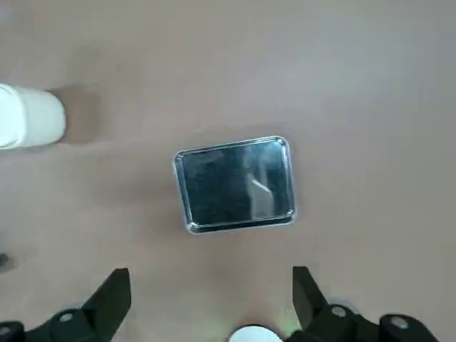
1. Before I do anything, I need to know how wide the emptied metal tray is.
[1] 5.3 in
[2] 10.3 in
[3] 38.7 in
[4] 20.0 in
[2]
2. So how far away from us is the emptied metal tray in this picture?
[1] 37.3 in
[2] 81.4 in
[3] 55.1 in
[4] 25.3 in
[4]
